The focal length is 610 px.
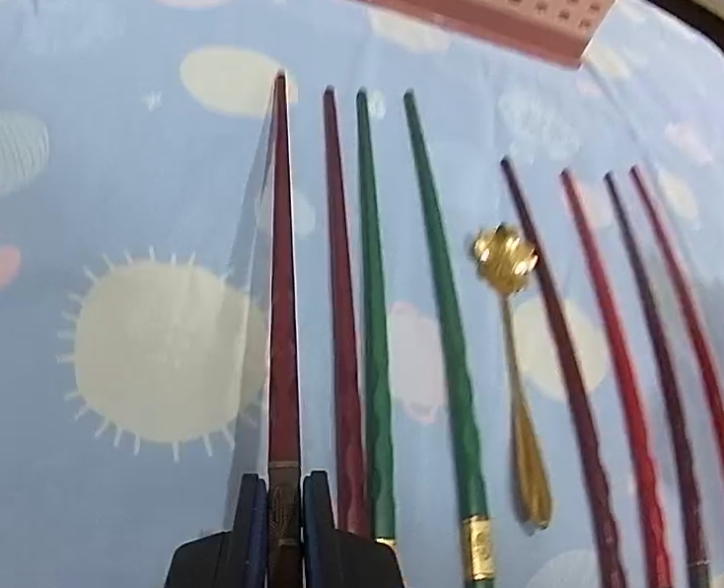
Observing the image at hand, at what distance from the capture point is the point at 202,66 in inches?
9.98

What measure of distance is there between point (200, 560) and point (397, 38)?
0.297 meters

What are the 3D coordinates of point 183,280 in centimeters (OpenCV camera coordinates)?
(-5.8, -0.5, 19.1)

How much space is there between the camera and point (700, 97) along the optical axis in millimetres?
446

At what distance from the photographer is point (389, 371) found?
0.198 metres

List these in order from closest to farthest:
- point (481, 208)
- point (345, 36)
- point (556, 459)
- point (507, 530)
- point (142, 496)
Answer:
point (142, 496) < point (507, 530) < point (556, 459) < point (481, 208) < point (345, 36)

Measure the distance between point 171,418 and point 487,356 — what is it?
112 mm

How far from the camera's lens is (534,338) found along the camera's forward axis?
0.742 ft

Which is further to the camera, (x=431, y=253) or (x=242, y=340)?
(x=431, y=253)

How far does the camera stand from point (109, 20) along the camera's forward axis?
256 millimetres

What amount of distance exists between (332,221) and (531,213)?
0.097 m

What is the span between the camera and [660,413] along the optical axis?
228mm

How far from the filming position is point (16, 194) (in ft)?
0.618

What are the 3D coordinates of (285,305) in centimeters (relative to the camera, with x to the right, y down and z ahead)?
(-2.5, 0.4, 19.5)

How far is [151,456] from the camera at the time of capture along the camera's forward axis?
157mm

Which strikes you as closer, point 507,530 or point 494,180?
point 507,530

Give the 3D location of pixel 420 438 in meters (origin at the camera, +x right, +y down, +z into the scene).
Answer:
(0.019, 0.045, 0.187)

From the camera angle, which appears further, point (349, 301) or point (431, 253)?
point (431, 253)

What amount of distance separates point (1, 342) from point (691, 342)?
0.285 meters

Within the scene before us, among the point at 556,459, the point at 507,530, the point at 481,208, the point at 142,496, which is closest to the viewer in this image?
the point at 142,496

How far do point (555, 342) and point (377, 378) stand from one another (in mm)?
80

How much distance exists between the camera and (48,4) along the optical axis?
25.2 cm

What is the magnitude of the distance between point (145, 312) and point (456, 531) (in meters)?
0.118
